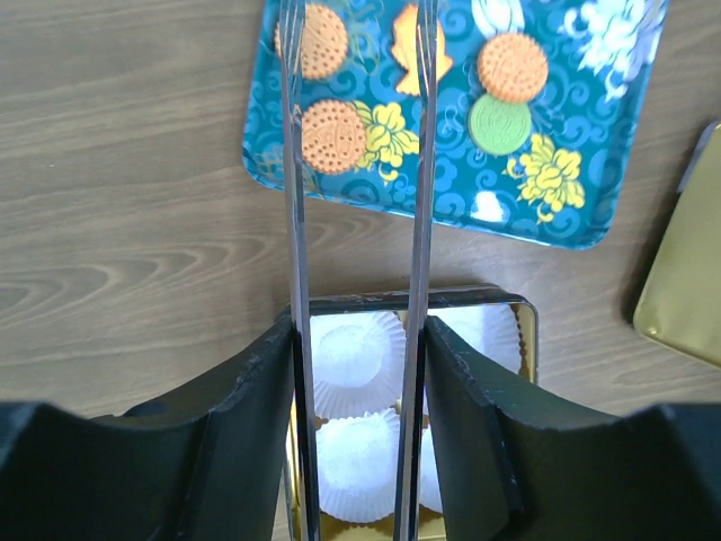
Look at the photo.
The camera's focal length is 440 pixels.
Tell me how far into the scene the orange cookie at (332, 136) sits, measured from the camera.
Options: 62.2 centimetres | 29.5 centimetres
29.5 centimetres

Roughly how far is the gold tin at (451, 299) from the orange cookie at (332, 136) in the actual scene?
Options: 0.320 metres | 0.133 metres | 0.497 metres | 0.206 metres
0.133 metres

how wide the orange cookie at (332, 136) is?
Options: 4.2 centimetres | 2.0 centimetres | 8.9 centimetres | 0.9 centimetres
4.2 centimetres

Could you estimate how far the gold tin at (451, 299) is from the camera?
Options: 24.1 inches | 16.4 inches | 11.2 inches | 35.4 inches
11.2 inches

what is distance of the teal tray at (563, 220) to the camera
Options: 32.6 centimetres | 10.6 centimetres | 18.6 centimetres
32.6 centimetres

